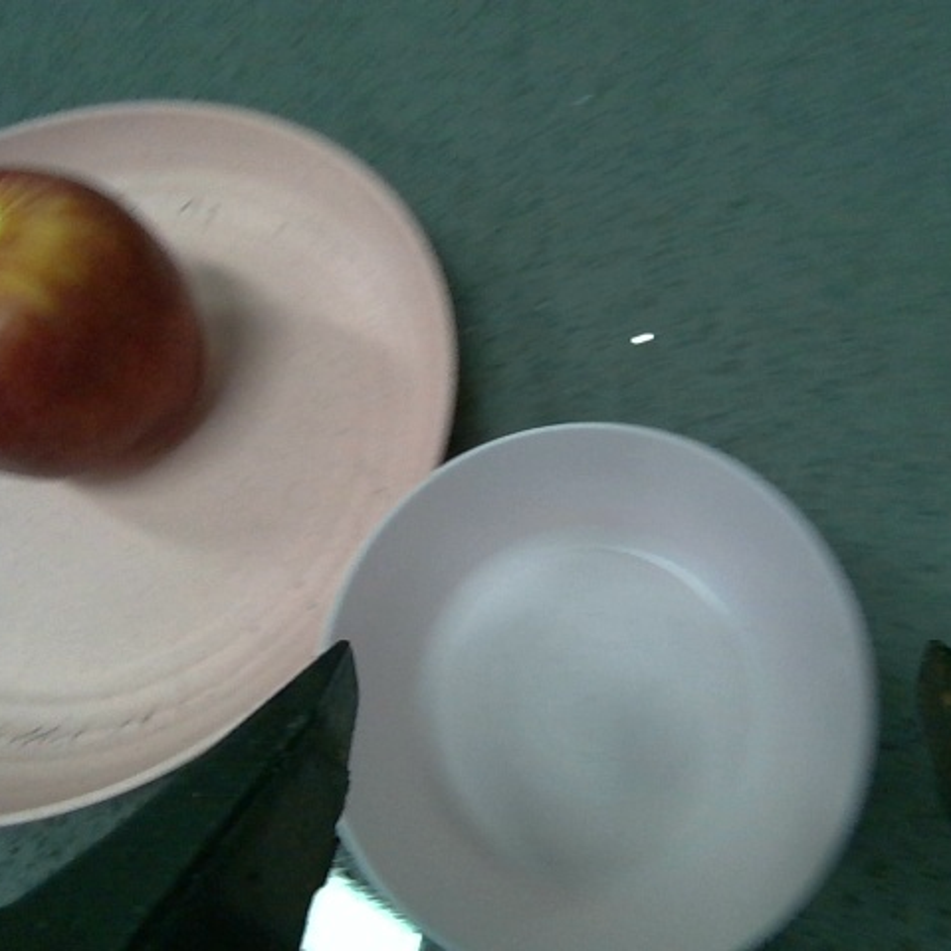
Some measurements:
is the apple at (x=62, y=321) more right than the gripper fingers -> No
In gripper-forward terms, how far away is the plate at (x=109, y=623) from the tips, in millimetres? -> 100 millimetres
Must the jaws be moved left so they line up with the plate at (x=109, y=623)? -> Yes
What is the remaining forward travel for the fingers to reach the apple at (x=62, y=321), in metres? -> 0.104 metres
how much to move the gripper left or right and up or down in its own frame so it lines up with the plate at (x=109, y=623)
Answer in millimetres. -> Left 138 millimetres, down 78 millimetres
